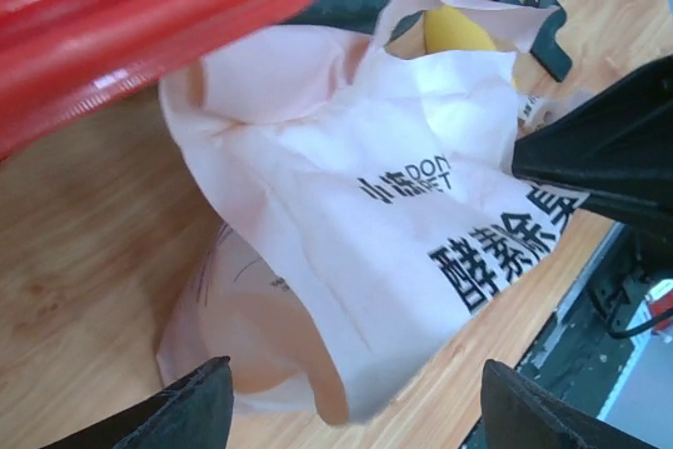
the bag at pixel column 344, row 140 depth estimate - 6.8 inches
